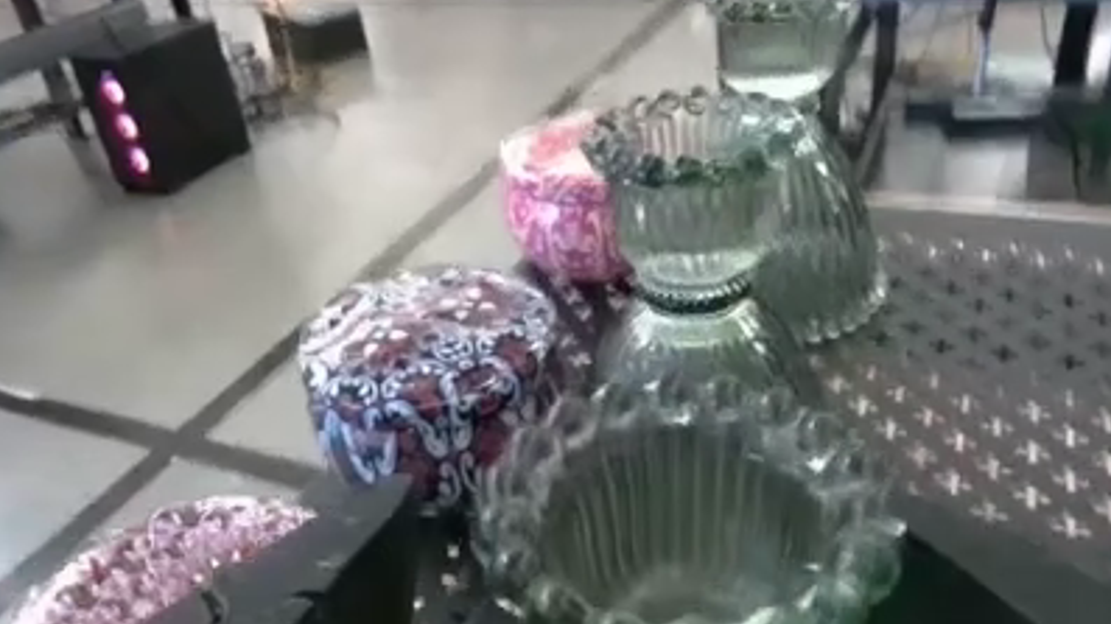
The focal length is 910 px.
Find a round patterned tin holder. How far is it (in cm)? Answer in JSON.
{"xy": [432, 348], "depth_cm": 19.2}
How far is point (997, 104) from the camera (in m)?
2.120
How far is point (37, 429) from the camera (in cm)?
205.8
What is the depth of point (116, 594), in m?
0.143
